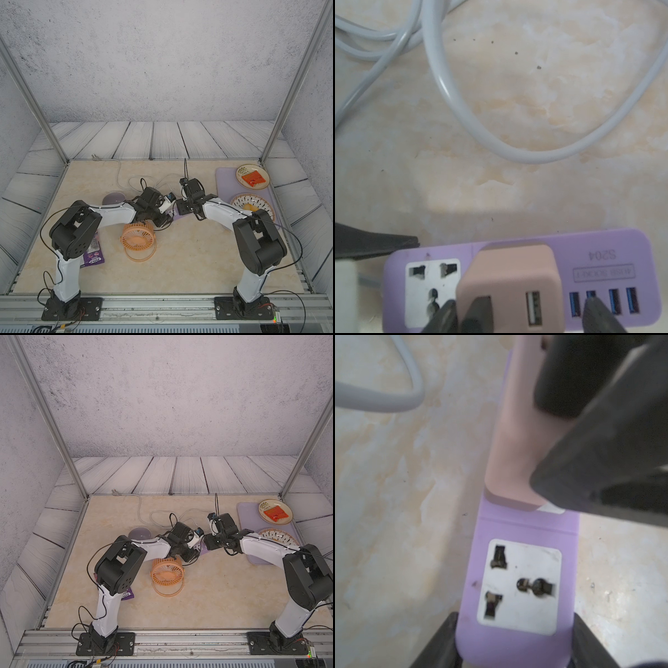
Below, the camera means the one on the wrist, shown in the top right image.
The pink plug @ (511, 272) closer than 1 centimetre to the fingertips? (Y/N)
N
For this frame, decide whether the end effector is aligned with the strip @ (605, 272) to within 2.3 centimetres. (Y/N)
N
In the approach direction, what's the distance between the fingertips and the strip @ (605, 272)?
about 2 centimetres
